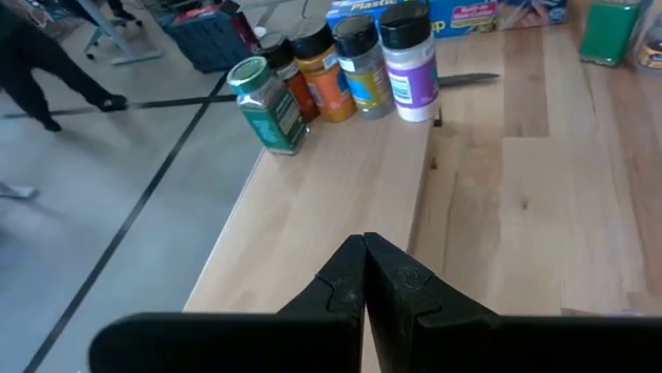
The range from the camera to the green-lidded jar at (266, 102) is 345 mm.
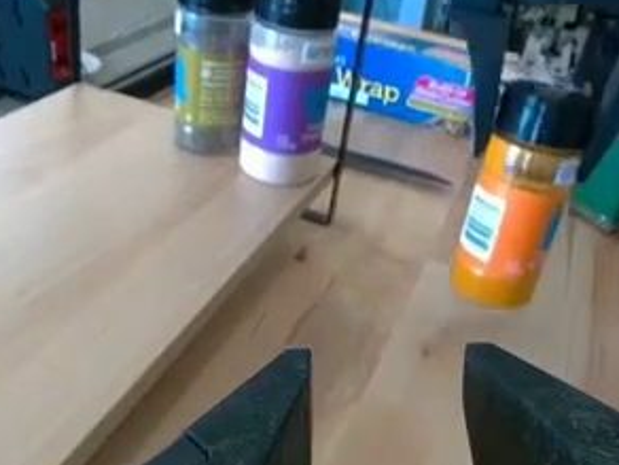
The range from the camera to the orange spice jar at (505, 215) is 333 mm.
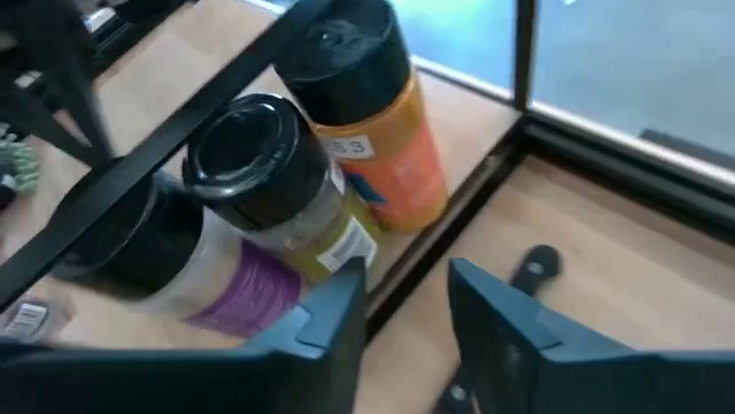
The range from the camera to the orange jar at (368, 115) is 129 mm.
